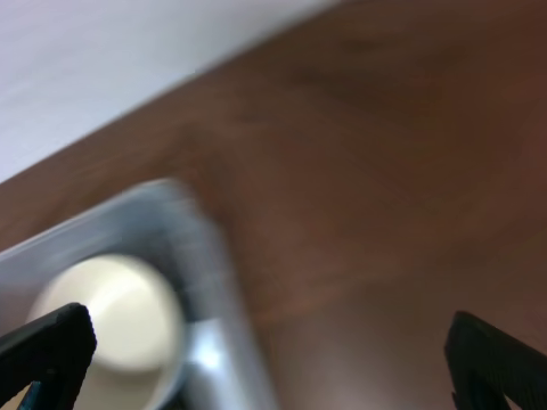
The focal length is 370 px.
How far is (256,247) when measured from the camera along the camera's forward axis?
17.67 inches

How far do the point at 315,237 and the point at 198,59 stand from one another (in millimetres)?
275

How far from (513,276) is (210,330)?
1.100 feet

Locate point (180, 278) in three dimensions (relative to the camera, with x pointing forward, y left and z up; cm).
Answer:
(46.5, 11.7, -9.3)

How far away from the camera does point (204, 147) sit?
0.49m

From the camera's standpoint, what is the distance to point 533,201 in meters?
0.39

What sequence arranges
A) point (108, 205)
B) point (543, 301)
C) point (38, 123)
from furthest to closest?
point (108, 205)
point (38, 123)
point (543, 301)

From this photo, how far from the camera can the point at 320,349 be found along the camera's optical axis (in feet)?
1.34

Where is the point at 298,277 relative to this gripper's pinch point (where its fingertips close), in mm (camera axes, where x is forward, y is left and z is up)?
(336, -31, -49)

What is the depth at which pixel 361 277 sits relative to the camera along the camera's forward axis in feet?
1.36

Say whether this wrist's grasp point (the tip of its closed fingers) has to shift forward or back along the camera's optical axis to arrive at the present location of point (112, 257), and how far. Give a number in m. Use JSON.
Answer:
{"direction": "forward", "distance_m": 0.286}

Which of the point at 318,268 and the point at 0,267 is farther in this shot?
the point at 0,267

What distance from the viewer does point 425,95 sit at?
0.44 meters

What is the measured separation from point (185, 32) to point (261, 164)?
0.18 meters

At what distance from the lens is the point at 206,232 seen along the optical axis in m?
0.47

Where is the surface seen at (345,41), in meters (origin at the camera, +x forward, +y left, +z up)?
(0.475, -0.093, 0.210)

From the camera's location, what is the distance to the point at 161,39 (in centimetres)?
42.0

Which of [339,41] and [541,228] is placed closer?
[541,228]

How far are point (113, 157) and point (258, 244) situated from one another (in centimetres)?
25.4

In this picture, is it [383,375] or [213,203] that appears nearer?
[383,375]

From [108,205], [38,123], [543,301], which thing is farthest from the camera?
[108,205]

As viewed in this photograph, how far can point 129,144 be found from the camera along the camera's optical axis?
0.52m

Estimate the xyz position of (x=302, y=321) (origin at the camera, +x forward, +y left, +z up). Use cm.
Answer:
(41.9, -3.3, -13.2)

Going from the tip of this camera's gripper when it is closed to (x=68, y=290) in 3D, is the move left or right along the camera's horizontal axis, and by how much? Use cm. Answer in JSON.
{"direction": "left", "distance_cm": 21.4}

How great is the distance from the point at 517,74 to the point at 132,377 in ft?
1.78

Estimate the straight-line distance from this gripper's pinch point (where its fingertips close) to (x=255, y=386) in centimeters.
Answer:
36.4

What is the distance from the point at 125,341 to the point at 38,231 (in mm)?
247
